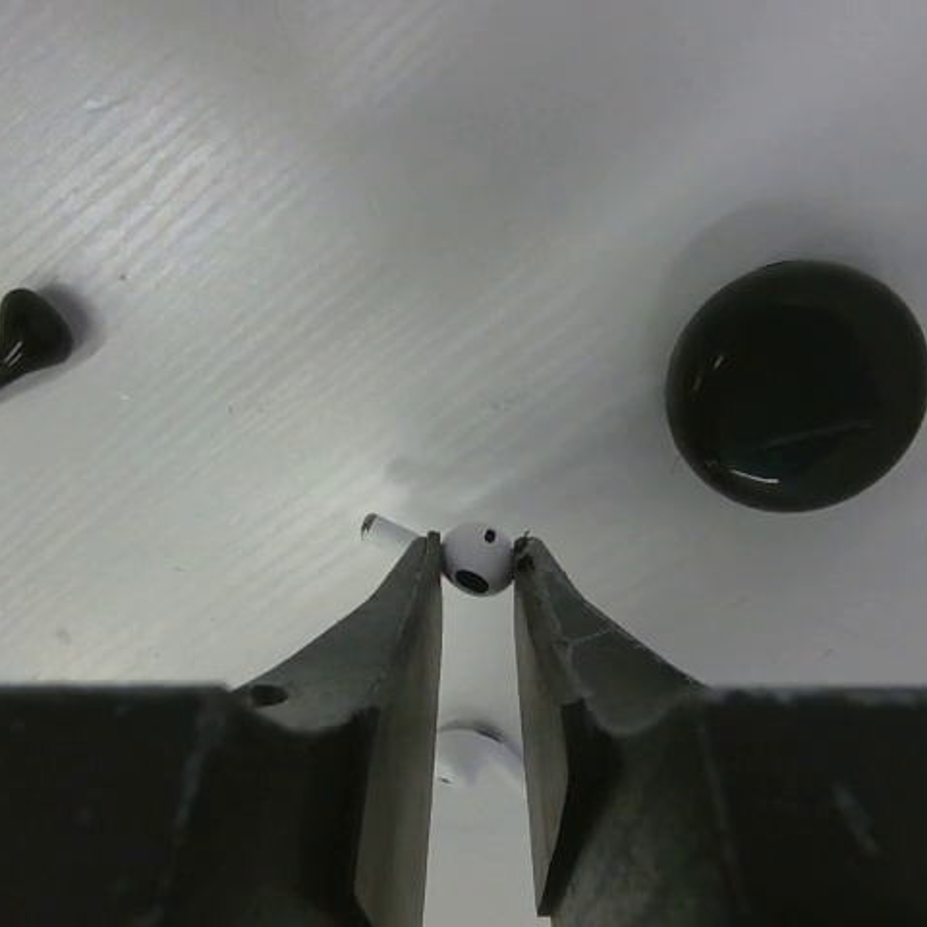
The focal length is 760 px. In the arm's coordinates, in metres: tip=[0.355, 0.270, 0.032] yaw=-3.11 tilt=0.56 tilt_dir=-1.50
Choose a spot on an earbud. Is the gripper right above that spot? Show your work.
Earbud: at (35, 337)
Spot straight below the gripper: (479, 551)
Offset right in the image ≈ -0.089 m
Offset up in the image ≈ 0.040 m
Image right, in the arm's axes = (cos(yaw), sin(yaw)) = (cos(-3.11), sin(-3.11)) = (-1.000, -0.032)
Image up, in the arm's axes = (-sin(yaw), cos(yaw)) = (0.032, -1.000)
Move = offset right × image right + offset up × image up = -0.089 × (-1.000, -0.032) + 0.040 × (0.032, -1.000) = (0.090, -0.037) m
New position = tip + move = (0.355, 0.270) + (0.090, -0.037) = (0.445, 0.233) m
Length of the move = √(0.090² + (-0.037)²) = 0.097 m
Lined up (within 0.02 m)? 0.097 ≥ 0.02, so no
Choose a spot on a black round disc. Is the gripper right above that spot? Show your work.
Black round disc: at (800, 371)
Spot straight below the gripper: (479, 551)
Offset right in the image ≈ 0.059 m
Offset up in the image ≈ 0.036 m
Image right, in the arm's axes = (cos(yaw), sin(yaw)) = (cos(-3.11), sin(-3.11)) = (-1.000, -0.032)
Image up, in the arm's axes = (-sin(yaw), cos(yaw)) = (0.032, -1.000)
Move = offset right × image right + offset up × image up = 0.059 × (-1.000, -0.032) + 0.036 × (0.032, -1.000) = (-0.058, -0.038) m
New position = tip + move = (0.355, 0.270) + (-0.058, -0.038) = (0.297, 0.232) m
Length of the move = √((-0.058)² + (-0.038)²) = 0.069 m
Lined up (within 0.02 m)? 0.069 ≥ 0.02, so no
